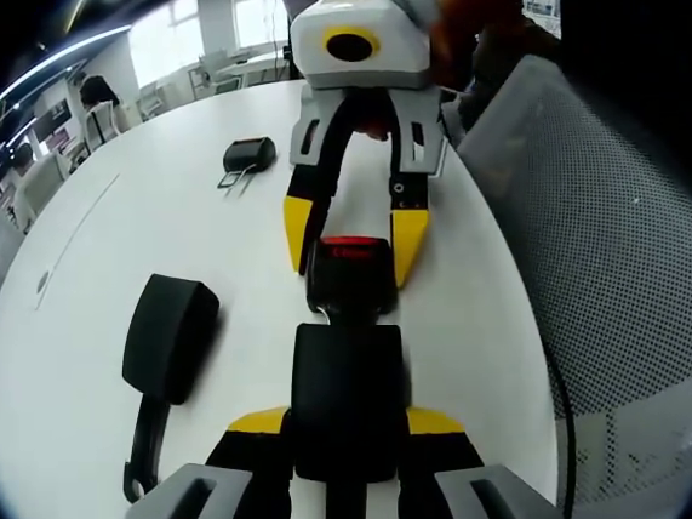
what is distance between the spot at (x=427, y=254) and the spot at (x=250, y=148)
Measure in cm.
About 20.6 cm apart.
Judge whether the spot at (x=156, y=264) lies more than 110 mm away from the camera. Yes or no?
Yes.
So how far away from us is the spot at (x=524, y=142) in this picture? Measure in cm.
I'd say 18.3 cm.
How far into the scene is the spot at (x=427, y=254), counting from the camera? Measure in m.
About 0.182 m from the camera.
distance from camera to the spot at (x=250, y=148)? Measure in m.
Depth: 0.242 m.
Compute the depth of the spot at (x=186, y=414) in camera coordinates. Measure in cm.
Estimated at 10.9 cm.
